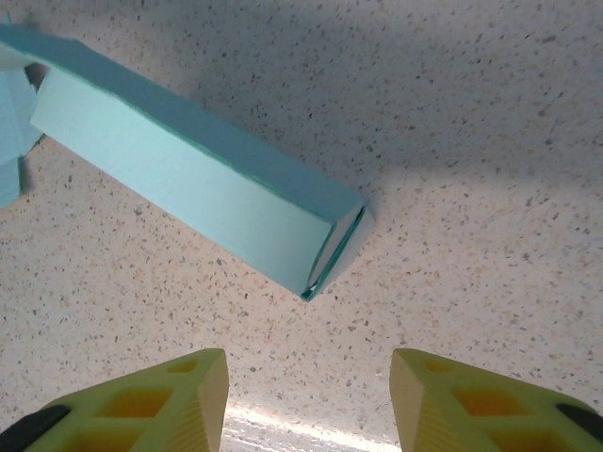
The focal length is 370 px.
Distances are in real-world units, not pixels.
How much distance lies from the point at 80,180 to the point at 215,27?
0.15 metres

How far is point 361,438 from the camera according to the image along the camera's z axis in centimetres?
22.6

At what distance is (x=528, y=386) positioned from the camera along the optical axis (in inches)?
2.72

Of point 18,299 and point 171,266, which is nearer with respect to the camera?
point 171,266

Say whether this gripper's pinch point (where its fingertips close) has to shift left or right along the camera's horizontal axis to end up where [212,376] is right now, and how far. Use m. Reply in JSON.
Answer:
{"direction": "left", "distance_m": 0.021}

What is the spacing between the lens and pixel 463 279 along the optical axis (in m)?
0.22

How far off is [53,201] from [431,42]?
0.955ft

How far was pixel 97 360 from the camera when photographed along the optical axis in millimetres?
265

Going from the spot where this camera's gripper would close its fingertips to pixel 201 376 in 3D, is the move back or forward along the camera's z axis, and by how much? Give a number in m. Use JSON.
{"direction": "back", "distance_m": 0.019}

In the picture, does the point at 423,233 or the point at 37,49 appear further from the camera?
the point at 423,233

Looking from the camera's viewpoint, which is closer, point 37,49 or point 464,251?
point 37,49

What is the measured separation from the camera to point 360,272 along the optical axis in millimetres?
231

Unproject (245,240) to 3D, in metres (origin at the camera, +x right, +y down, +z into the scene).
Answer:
(-0.022, 0.004, 0.143)

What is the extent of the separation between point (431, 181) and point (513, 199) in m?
0.05

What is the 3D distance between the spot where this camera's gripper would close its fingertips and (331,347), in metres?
0.15

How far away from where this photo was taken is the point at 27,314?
0.28 meters

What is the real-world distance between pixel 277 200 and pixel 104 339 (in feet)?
0.68

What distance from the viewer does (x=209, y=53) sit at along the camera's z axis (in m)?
0.26

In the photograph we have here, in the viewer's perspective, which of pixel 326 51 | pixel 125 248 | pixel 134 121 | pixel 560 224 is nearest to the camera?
pixel 134 121

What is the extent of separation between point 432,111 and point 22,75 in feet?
0.96

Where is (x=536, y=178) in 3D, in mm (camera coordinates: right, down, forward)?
(136, -30, 213)

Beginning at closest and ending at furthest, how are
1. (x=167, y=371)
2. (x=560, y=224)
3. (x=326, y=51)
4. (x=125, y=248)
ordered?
1. (x=167, y=371)
2. (x=560, y=224)
3. (x=326, y=51)
4. (x=125, y=248)

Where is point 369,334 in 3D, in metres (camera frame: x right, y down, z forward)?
(0.041, 0.065, 0.228)

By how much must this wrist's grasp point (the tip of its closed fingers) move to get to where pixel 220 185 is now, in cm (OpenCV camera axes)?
(-3.3, -5.2, 4.8)

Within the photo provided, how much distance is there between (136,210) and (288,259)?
0.17m

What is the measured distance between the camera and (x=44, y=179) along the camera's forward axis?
28.1 centimetres

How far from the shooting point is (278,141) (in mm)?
245
